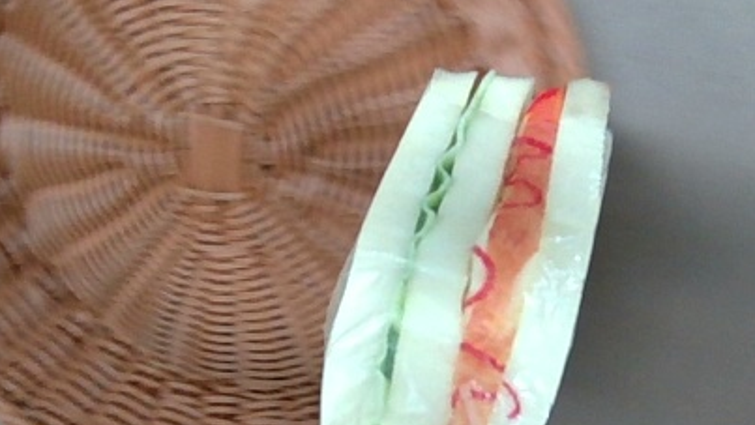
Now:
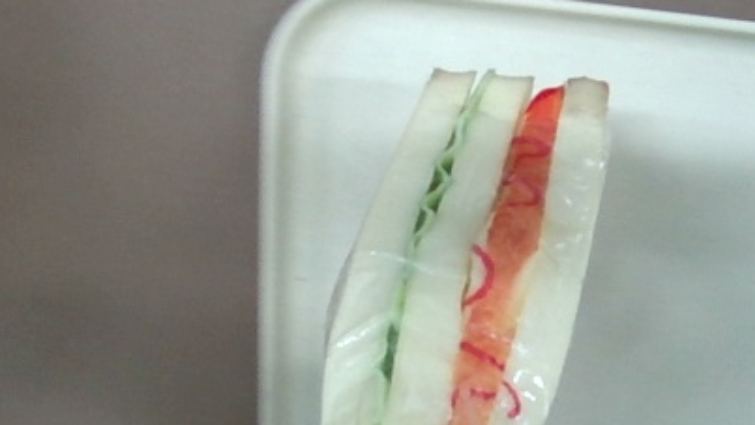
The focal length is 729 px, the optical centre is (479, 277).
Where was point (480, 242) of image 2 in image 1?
moved
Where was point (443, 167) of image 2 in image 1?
moved
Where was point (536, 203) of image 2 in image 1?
moved
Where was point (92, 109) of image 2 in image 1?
[752, 261]
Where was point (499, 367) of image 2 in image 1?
moved
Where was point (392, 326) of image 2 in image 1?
moved
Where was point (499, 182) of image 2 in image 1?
moved
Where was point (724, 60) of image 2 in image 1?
out of view
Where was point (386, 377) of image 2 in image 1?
moved
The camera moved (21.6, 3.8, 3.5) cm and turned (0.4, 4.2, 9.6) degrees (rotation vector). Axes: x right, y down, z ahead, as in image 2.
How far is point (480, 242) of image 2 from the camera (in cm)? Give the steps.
In image 1: it moved, so can't triangulate
Depth by eye ≈ 16.0 cm
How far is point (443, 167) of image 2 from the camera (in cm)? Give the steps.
In image 1: it moved, so can't triangulate
Depth by eye ≈ 17.3 cm
